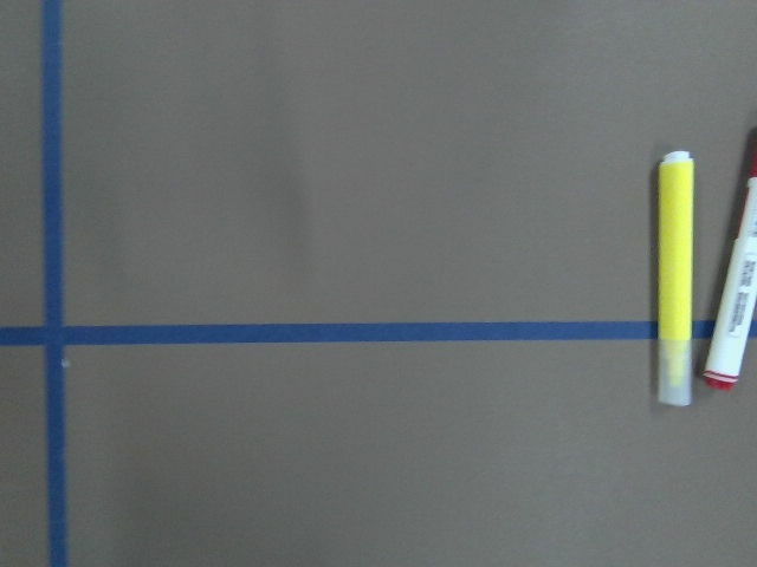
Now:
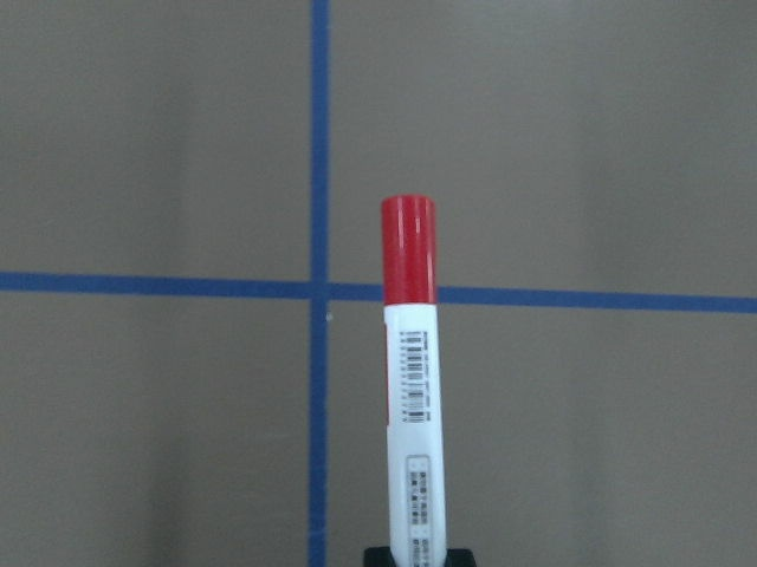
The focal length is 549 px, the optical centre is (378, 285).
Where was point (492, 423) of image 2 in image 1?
[219, 496]
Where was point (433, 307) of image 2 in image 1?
moved
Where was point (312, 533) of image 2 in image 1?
out of view
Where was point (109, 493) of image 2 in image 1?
out of view
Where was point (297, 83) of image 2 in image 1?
out of view
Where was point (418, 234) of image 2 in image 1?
moved
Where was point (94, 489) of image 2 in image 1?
out of view
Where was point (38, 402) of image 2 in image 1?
out of view
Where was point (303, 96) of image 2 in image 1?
out of view
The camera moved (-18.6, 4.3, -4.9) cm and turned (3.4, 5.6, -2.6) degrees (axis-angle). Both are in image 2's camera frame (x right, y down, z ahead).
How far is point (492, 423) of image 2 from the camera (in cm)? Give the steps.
Same point in image 1: (219, 496)
Lens distortion: small
With the camera's turn undone = (219, 496) rotated by (-3.4, -5.6, 2.6) degrees = (143, 533)
Shift in x = 143 - 492 = -349 px
Pixels from centre = 143 - 378 = -235 px
Depth = (focal length · move right - pixels from centre · move ahead) / shift = (549 · (-18.6) - (-235) · (-4.9)) / (-349) = (-10211.4 - 1151.5) / (-349) = -11362.9 / (-349) = 32.6 cm
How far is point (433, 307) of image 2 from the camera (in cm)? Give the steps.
Same point in image 1: it moved, so can't triangulate
Depth ≈ 14.9 cm
